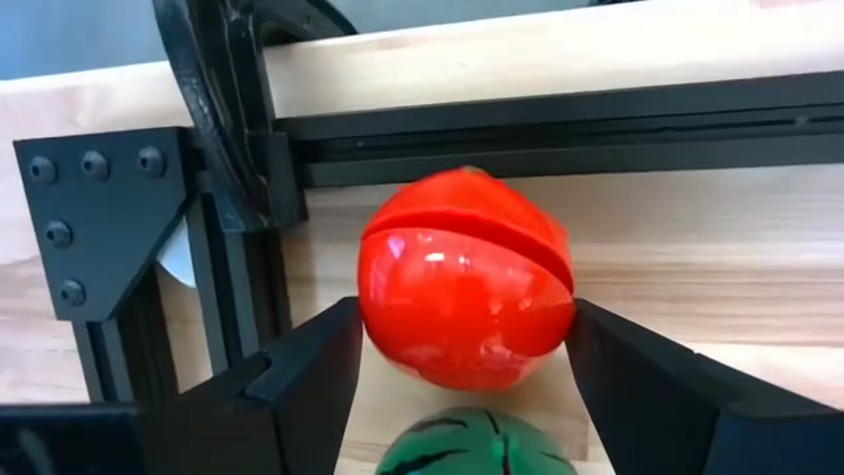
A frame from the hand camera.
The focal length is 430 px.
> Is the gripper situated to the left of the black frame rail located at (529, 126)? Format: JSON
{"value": true}
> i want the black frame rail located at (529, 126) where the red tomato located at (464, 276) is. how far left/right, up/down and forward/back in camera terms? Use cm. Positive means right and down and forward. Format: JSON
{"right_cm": -1.8, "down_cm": 3.7, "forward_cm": -1.7}
